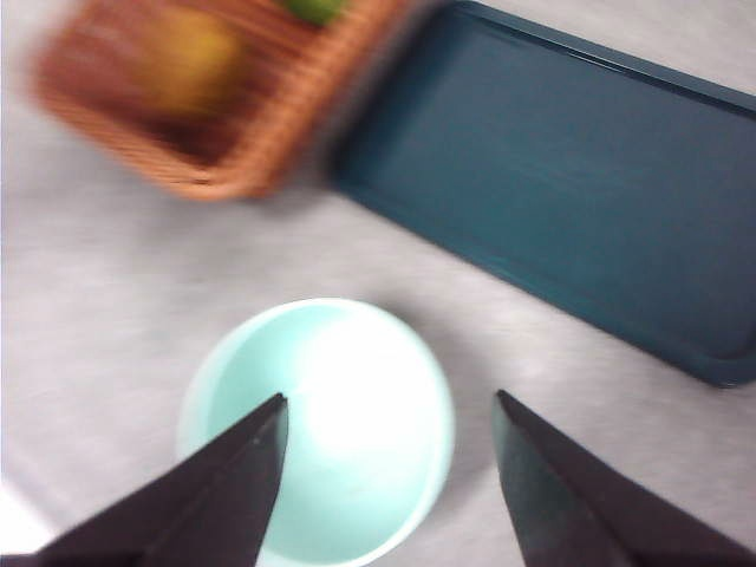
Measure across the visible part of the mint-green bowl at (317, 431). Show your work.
Physical size ≈ 12.1 cm
Edge pixels: (245, 323), (403, 539)
Size in pixels = √((403 − 245)² + (539 − 323)²) = 268 px
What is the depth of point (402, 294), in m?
0.308
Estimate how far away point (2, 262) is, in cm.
37.2
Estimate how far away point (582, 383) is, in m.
0.273
